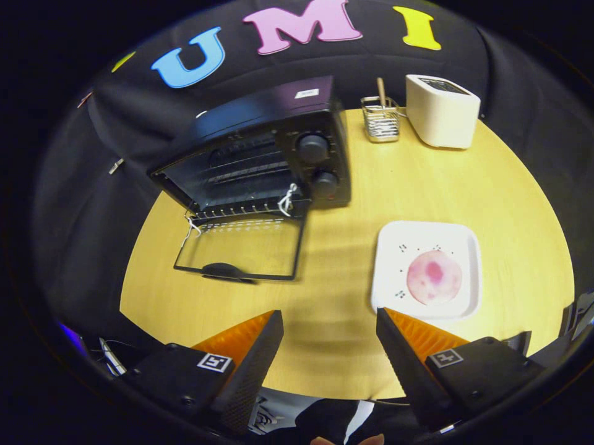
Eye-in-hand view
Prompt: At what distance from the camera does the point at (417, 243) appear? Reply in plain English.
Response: The point at (417, 243) sits about 25.1 centimeters away.

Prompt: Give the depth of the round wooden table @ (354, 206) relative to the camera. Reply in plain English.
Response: Estimated at 32.4 centimeters.

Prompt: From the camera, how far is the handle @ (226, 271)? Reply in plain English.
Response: 30.3 centimeters.

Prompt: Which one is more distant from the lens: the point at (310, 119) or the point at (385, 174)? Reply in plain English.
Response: I think the point at (385, 174).

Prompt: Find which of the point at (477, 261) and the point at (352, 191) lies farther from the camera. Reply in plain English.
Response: Farther: the point at (352, 191)

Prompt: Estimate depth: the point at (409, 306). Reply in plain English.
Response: Looks like 21.4 centimeters.

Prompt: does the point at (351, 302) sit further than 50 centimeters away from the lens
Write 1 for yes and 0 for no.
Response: 0

